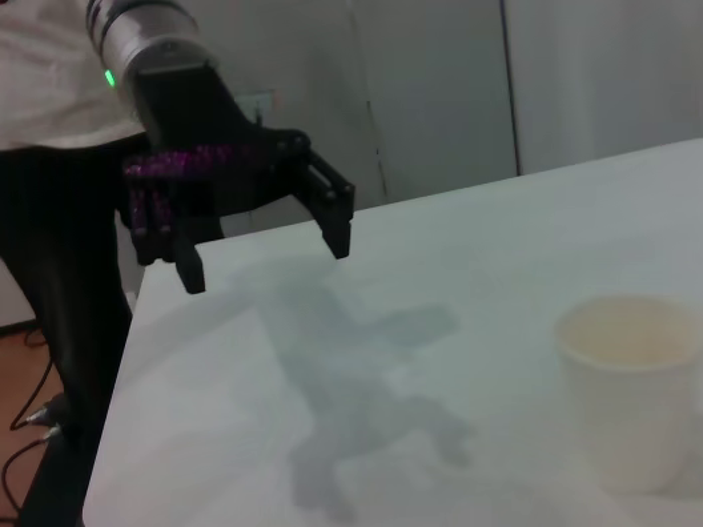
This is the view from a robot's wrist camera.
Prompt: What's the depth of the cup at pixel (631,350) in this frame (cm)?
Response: 43.0 cm

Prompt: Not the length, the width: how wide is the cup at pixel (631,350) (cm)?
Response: 6.0 cm

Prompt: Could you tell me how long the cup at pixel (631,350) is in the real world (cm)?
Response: 10.3 cm

